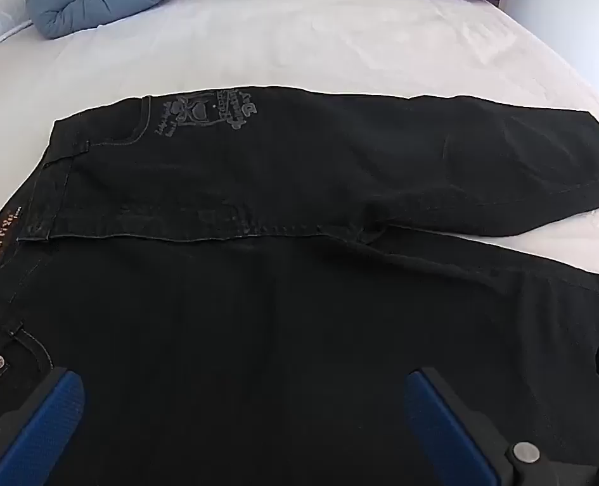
**Question:** is pixel (361,381) further away than 40 cm from cam
**Answer:** no

**Question:** Does the bed @ (305,33) or pixel (407,81) sit farther from the camera?
**Answer:** bed @ (305,33)

**Question:** Which is the more faraway one, pixel (360,57) or pixel (251,266)?
**Answer:** pixel (360,57)

